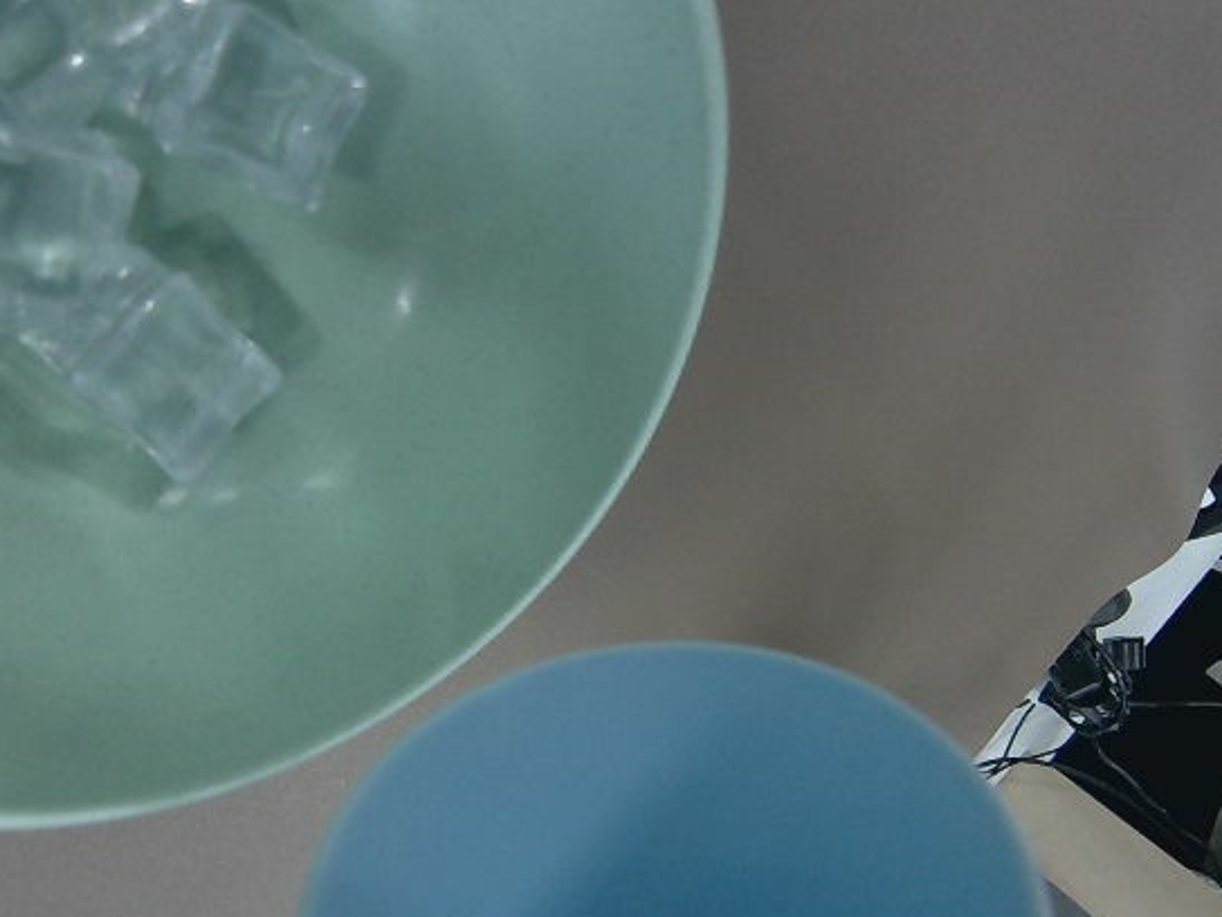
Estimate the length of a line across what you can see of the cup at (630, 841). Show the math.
Physical size ≈ 9.4 cm
Endpoints: (331, 841), (1020, 841)
Size in the image = 1020 - 331 = 689 px
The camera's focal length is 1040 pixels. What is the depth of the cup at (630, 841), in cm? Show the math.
Distance = focal length * physical size / size in the image = 1040 * 9.4 / 689 = 14.2 cm
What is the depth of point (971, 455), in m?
0.38
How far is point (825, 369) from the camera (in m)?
0.29
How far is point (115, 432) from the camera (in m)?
0.17
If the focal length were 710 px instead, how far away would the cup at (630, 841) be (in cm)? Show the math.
Distance = focal length * physical size / size in the image = 710 * 9.4 / 689 = 9.7 cm
